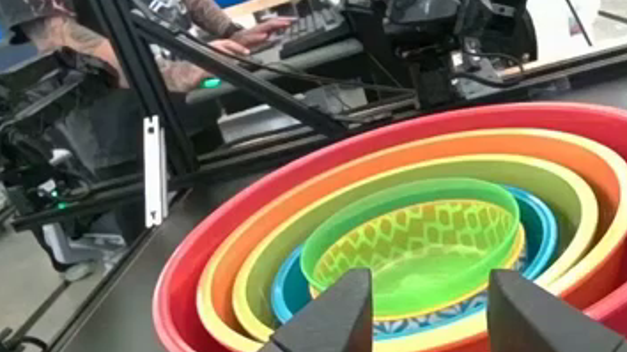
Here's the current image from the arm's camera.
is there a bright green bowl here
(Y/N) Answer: Y.
